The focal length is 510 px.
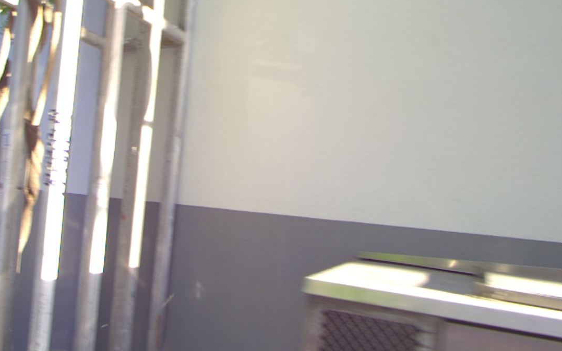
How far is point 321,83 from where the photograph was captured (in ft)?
8.50

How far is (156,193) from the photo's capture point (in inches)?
113

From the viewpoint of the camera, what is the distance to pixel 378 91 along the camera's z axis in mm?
2517

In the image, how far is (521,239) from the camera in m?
2.23

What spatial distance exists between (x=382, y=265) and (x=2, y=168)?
1.68 m

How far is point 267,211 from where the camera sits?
8.64 feet

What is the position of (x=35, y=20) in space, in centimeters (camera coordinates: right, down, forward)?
(-105, -64, 212)

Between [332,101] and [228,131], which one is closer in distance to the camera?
[332,101]

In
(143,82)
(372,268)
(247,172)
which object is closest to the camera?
(372,268)

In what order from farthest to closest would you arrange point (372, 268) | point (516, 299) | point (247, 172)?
1. point (247, 172)
2. point (372, 268)
3. point (516, 299)

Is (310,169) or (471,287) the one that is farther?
(310,169)

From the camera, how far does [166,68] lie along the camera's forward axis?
2.93m

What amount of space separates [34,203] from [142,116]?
723 mm

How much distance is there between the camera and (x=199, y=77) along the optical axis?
113 inches

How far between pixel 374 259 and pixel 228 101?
3.59 feet

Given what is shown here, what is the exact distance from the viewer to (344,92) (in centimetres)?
257

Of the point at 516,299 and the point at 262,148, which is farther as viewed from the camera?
the point at 262,148

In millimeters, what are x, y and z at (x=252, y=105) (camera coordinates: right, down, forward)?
(-153, -353, 2726)

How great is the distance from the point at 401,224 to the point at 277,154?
0.69m

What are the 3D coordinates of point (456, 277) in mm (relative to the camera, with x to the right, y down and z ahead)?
(708, 403, 2210)

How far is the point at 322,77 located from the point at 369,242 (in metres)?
0.80

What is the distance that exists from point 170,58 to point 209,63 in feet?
0.83

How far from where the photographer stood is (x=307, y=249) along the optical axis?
2525mm
